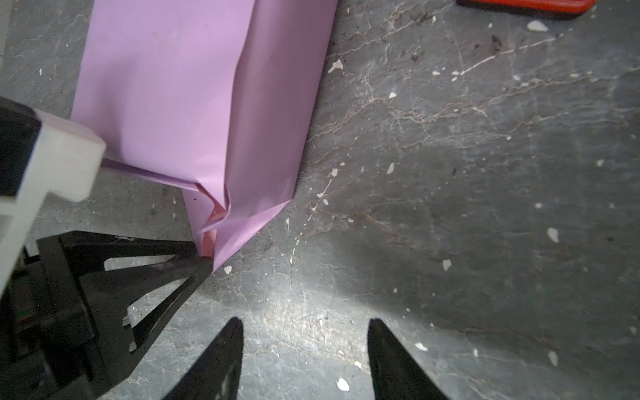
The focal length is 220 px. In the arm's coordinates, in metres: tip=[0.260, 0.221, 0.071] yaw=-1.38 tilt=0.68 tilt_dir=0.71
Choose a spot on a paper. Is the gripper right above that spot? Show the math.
Paper: pixel (166, 86)
Going straight down, the gripper lands at: (338, 290)
Error right in the picture: about -0.061 m
Error up in the picture: about 0.102 m
Picture right, in the arm's axes = (cos(yaw), sin(yaw)) = (cos(-1.38), sin(-1.38)) = (0.190, -0.982)
Picture up, in the arm's axes = (-sin(yaw), cos(yaw)) = (0.982, 0.190)
Move = error right * picture right + error up * picture up = -0.061 * (0.190, -0.982) + 0.102 * (0.982, 0.190) = (0.089, 0.079) m
Goal = tip + move = (0.260, 0.221) + (0.089, 0.079) = (0.349, 0.300) m
Distance to move = sqrt(0.089^2 + 0.079^2) = 0.119 m
Lined up (within 0.02 m)? 0.119 >= 0.02, so no
